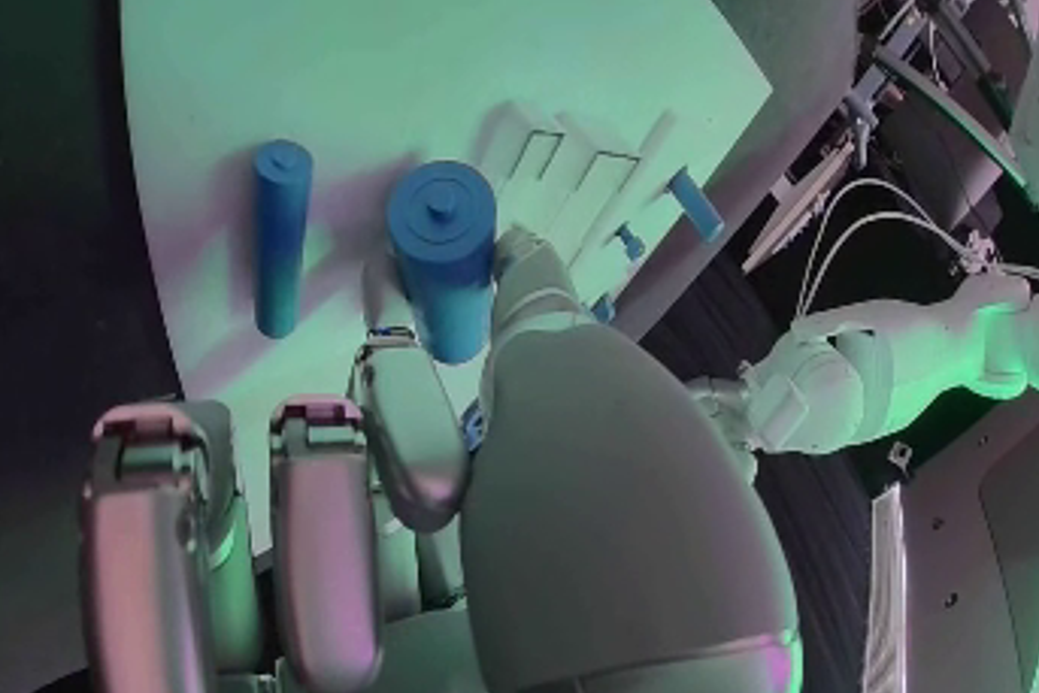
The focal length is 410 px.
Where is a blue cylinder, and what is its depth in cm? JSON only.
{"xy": [283, 170], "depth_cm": 8.6}
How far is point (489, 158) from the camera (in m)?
0.141
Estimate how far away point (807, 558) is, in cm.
138.7
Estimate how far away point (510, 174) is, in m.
0.139
